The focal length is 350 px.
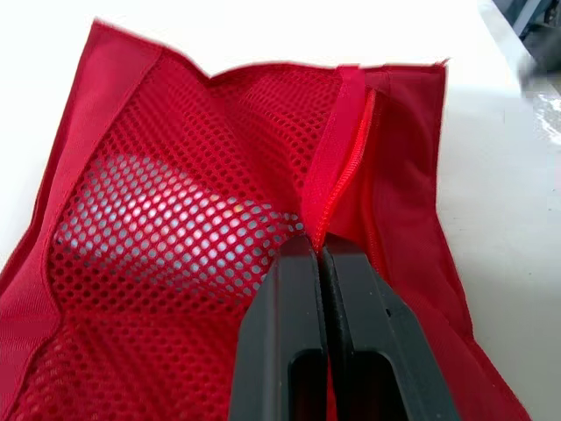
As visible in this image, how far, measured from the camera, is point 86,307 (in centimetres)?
10.8

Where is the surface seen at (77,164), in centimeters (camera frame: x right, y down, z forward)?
(-7.9, -1.8, 13.2)

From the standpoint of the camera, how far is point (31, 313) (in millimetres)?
108

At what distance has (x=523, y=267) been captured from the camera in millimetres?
155

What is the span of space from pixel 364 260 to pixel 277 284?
20 millimetres

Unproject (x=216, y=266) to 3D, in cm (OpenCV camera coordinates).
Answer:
(-1.9, 1.7, 10.3)

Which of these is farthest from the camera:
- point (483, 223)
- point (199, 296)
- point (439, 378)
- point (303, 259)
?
point (483, 223)

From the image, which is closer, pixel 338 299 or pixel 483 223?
pixel 338 299

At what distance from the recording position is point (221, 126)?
0.416 ft

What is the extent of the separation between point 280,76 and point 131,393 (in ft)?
0.42

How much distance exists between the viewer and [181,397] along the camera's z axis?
0.09 metres

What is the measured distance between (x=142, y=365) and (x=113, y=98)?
4.26 inches

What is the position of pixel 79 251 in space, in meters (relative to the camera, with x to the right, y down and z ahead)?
(-0.067, 0.013, 0.114)

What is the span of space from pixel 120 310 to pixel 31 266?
3.9 centimetres

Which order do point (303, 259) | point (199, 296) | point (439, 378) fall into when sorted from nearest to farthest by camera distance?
point (439, 378) < point (303, 259) < point (199, 296)

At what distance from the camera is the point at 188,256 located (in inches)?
4.16

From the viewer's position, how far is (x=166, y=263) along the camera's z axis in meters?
0.11

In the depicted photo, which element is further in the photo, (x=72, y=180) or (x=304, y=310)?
(x=72, y=180)

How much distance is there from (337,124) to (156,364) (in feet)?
0.30

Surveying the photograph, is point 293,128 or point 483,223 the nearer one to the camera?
point 293,128

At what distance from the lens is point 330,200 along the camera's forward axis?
9.6 centimetres

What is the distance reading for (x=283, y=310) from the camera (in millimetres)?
63

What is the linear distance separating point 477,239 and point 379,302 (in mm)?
122
